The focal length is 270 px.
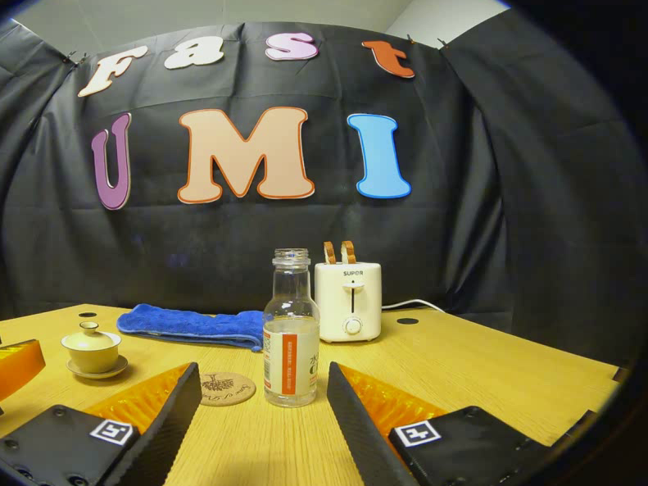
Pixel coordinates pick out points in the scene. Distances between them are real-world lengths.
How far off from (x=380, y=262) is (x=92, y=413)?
719 mm

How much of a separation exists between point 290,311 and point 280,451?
0.532ft

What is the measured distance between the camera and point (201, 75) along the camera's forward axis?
624 mm

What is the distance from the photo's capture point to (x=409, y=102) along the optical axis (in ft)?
2.536

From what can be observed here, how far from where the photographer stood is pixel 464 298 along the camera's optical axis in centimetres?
78.0

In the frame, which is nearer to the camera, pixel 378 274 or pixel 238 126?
pixel 378 274

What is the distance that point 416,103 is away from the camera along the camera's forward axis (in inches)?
30.64

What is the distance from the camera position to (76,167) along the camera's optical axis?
50.2 centimetres

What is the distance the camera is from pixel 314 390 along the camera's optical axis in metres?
0.258

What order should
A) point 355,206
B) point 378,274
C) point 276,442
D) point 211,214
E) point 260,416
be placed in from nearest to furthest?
point 276,442
point 260,416
point 378,274
point 211,214
point 355,206

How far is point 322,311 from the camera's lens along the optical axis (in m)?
0.492

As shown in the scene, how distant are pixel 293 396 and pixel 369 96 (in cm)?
92.6

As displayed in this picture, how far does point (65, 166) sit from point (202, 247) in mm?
589

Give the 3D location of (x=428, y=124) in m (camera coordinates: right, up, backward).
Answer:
(0.387, 0.458, -0.773)

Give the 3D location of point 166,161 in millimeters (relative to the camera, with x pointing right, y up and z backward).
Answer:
(-424, 270, -594)

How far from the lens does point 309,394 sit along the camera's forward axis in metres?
0.250

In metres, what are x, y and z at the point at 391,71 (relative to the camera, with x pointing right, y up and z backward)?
(0.304, 0.740, -0.781)

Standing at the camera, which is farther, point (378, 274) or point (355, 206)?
point (355, 206)

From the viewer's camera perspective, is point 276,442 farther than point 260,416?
No

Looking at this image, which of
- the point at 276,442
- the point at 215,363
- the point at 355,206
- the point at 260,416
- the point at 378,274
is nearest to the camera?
the point at 276,442

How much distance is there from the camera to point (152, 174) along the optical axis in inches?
23.14

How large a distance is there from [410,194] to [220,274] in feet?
1.976

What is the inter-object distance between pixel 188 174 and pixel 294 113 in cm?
36.8
